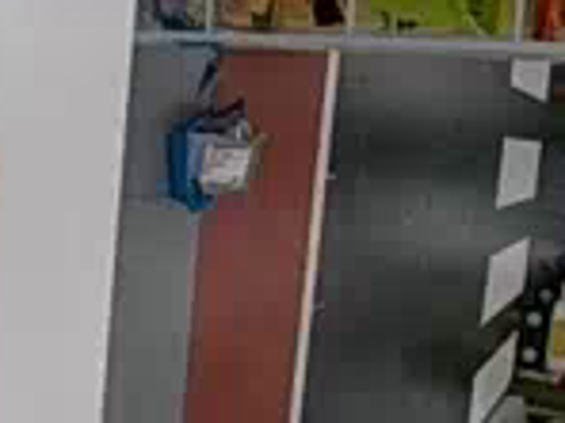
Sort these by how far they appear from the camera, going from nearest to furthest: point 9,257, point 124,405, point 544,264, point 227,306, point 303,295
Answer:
point 9,257, point 124,405, point 227,306, point 303,295, point 544,264

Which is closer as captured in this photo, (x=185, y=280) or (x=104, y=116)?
(x=104, y=116)

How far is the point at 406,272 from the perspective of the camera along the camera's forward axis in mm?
4542

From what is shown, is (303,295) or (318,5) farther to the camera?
(303,295)

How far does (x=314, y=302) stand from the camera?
130.24 inches

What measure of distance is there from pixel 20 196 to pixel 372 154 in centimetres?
326.8

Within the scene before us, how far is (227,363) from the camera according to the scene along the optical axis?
8.680 ft

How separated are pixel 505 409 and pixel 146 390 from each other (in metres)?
6.661

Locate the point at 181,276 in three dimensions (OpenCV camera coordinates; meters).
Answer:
(-0.285, 0.180, 2.297)

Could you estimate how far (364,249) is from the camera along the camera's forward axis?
3.798 m

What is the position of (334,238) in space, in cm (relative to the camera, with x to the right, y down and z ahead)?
(20.1, 10.7, 342.3)

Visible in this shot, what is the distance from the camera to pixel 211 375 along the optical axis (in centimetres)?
256.2

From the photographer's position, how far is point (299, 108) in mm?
2905

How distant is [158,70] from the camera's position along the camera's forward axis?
2047 millimetres

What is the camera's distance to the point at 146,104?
6.632ft

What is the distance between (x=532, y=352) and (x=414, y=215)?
15.815ft

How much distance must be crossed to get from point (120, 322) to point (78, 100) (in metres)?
1.564

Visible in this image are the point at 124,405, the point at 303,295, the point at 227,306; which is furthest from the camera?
the point at 303,295

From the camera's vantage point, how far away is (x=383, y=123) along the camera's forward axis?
3822mm

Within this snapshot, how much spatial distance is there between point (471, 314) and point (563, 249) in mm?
5308

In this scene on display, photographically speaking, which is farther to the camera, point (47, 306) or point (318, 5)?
point (318, 5)

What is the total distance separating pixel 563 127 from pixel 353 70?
6891mm

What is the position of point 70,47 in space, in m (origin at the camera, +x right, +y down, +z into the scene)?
(-0.141, -0.109, 0.534)
